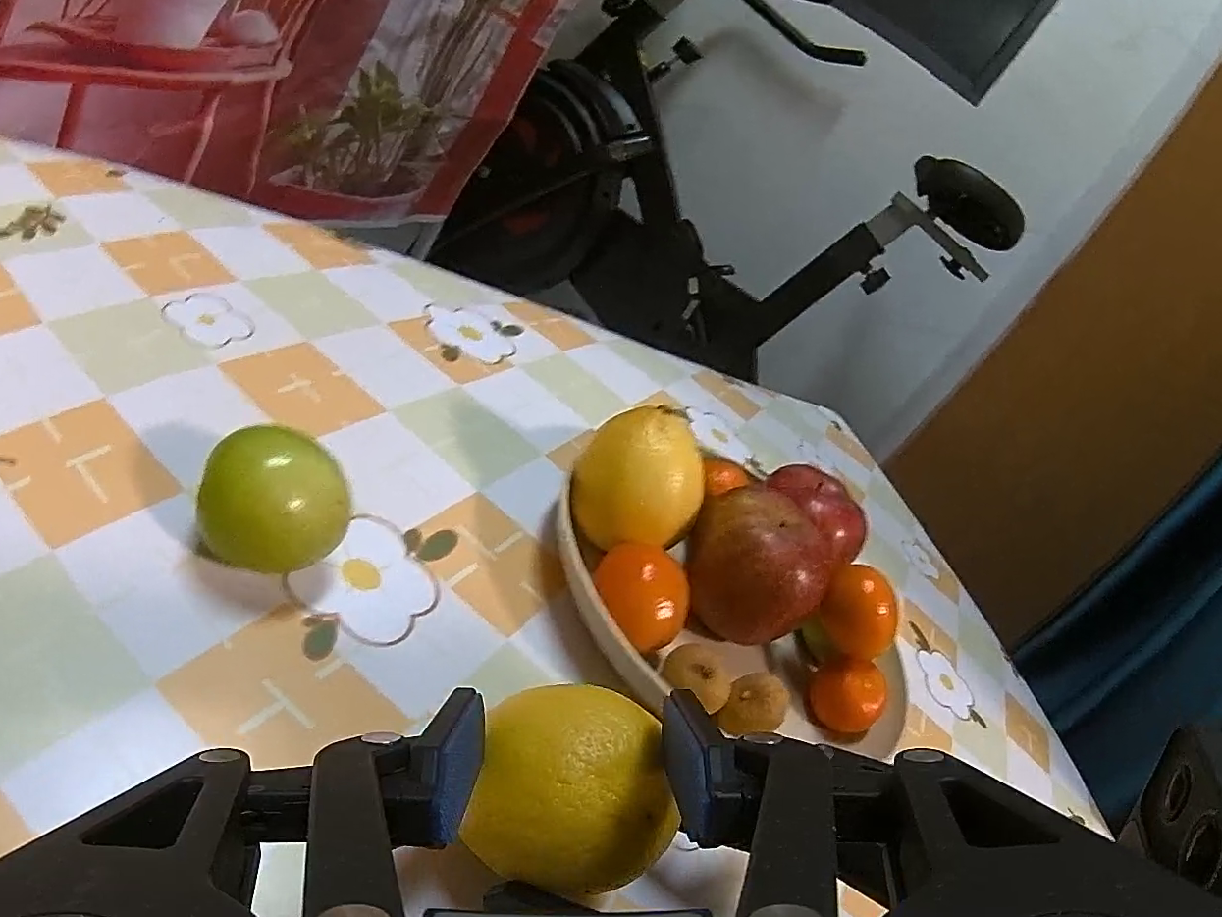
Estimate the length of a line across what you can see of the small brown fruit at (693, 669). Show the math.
True size ≈ 2.8 cm
Opposite edges: (673, 649), (726, 702)
Size in pixels = √((726 − 673)² + (702 − 649)²) = 75 px
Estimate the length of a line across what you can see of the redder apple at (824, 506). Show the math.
True size ≈ 5.4 cm
Opposite edges: (787, 465), (861, 548)
Size in pixels = √((861 − 787)² + (548 − 465)²) = 111 px
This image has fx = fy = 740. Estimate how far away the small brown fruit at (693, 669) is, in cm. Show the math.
Depth = focal length × true size ÷ size in pixels = 740 × 2.8 ÷ 75 = 27.6 cm
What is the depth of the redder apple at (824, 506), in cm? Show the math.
Depth = focal length × true size ÷ size in pixels = 740 × 5.4 ÷ 111 = 36.0 cm
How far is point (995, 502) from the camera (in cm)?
82.5
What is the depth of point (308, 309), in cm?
33.3
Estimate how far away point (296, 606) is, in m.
0.219
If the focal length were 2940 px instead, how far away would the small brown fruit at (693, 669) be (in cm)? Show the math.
Depth = focal length × true size ÷ size in pixels = 2940 × 2.8 ÷ 75 = 109.8 cm
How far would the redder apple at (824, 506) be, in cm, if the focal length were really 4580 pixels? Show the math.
Depth = focal length × true size ÷ size in pixels = 4580 × 5.4 ÷ 111 = 222.8 cm
